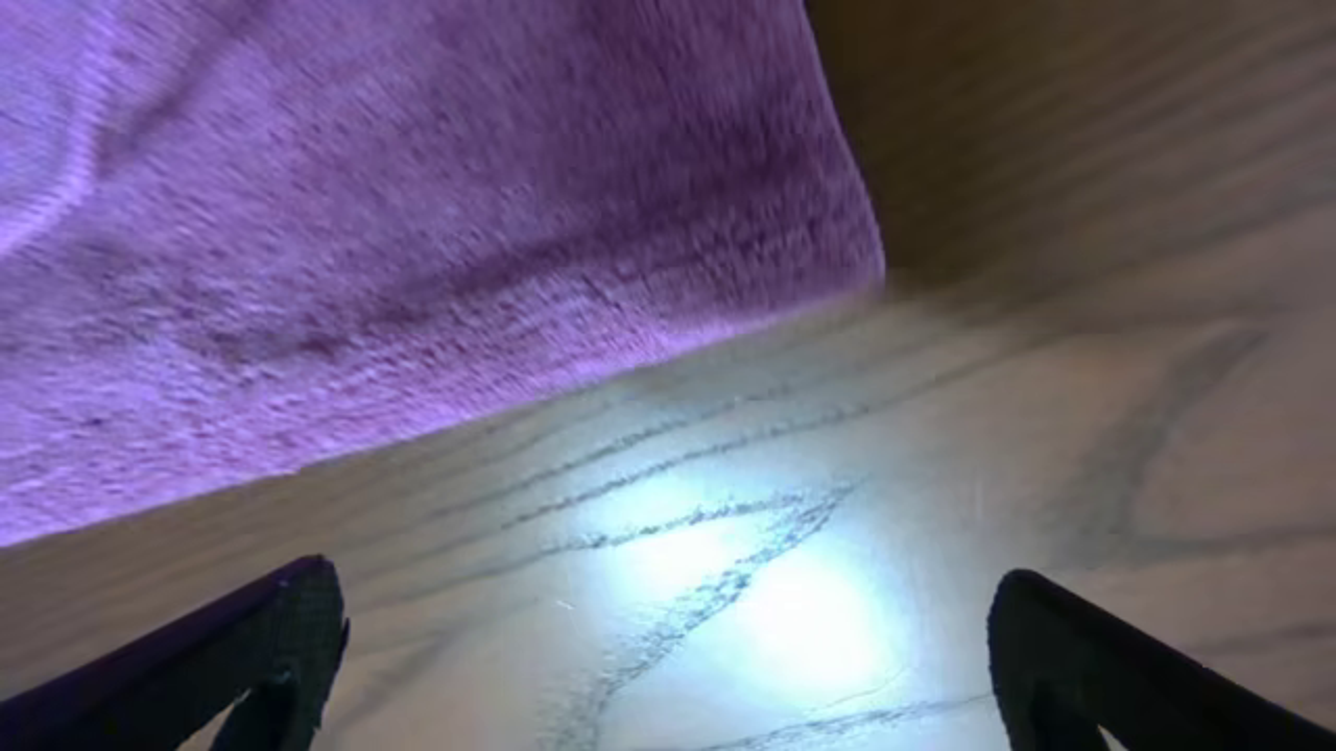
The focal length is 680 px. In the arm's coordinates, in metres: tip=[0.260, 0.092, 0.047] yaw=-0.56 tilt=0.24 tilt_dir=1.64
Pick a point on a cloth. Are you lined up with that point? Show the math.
Cloth: pixel (387, 211)
Where the gripper would land: (701, 462)
Gap right in the picture ≈ -0.067 m
Gap up in the picture ≈ 0.056 m
Picture right, in the arm's axes = (cos(yaw), sin(yaw)) = (cos(-0.56), sin(-0.56)) = (0.847, -0.531)
Picture up, in the arm's axes = (-sin(yaw), cos(yaw)) = (0.531, 0.847)
Move = gap right × picture right + gap up × picture up = -0.067 × (0.847, -0.531) + 0.056 × (0.531, 0.847) = (-0.027, 0.083) m
Target = tip + move = (0.260, 0.092) + (-0.027, 0.083) = (0.233, 0.175) m
Length of the move = √((-0.027)² + 0.083²) = 0.087 m
Lined up (within 0.02 m)? 0.087 ≥ 0.02, so no
